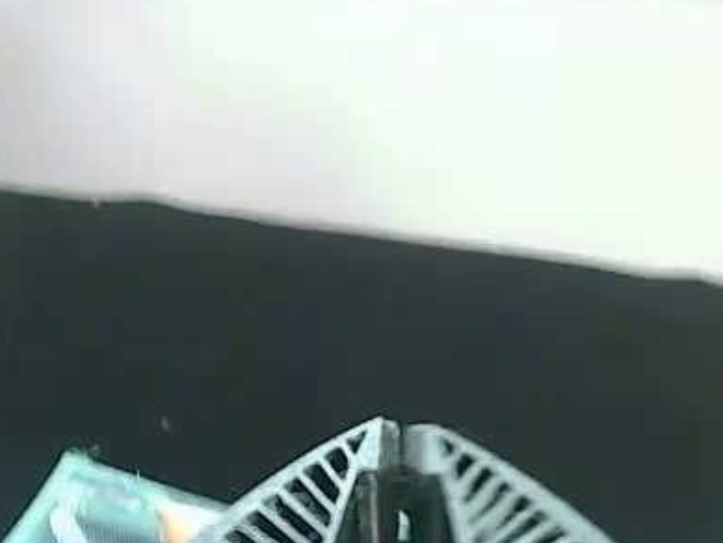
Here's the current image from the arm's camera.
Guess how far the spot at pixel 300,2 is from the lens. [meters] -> The spot at pixel 300,2 sits about 0.598 meters away.
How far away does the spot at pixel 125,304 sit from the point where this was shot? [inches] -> I'd say 22.9 inches.
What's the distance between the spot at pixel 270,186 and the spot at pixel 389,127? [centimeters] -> 11.3 centimeters
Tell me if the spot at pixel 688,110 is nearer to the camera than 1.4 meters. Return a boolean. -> true
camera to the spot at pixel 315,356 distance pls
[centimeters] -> Approximately 53.7 centimeters.
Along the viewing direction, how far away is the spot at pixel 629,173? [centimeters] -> Maybe 60.7 centimeters.
